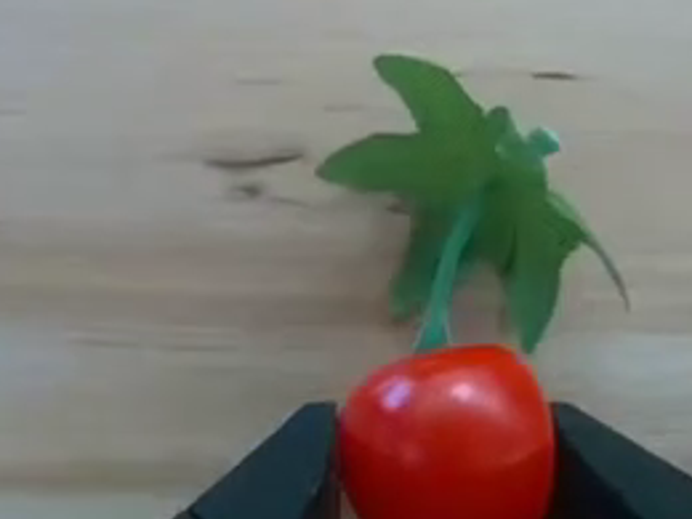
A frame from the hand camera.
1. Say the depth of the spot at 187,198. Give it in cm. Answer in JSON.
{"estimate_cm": 11.5}
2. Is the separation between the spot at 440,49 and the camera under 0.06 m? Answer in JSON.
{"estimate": false}
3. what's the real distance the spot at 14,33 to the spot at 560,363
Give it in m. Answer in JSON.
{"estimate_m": 0.085}
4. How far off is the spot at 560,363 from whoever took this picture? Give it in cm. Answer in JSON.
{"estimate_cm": 11.4}
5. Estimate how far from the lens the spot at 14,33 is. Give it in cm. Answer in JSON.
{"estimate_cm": 11.8}
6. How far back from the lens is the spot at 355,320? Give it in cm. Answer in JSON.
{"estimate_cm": 11.4}
